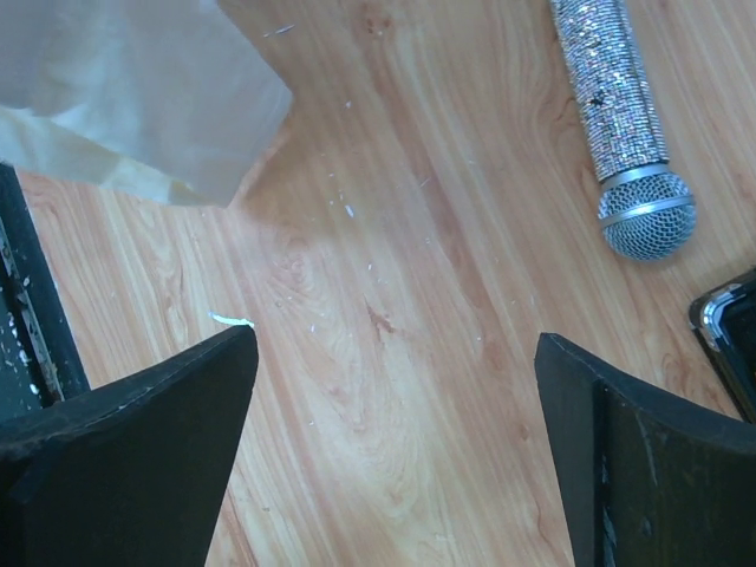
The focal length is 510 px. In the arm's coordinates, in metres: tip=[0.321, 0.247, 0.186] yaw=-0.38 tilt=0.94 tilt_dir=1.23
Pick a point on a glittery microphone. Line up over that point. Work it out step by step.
Glittery microphone: pixel (646, 201)
Where the gripper would land: (425, 325)
Error right in the image ~ 0.119 m
Error up in the image ~ 0.065 m
Image right, in the arm's axes = (cos(yaw), sin(yaw)) = (cos(-0.38), sin(-0.38)) = (0.929, -0.371)
Image up, in the arm's axes = (-sin(yaw), cos(yaw)) = (0.371, 0.929)
Move = error right * image right + error up * image up = 0.119 * (0.929, -0.371) + 0.065 * (0.371, 0.929) = (0.135, 0.016) m
New position = tip + move = (0.321, 0.247) + (0.135, 0.016) = (0.456, 0.263) m
Distance to move = sqrt(0.135**2 + 0.016**2) = 0.136 m
Lined up before the move (within 0.02 m)? 0.136 >= 0.02, so no
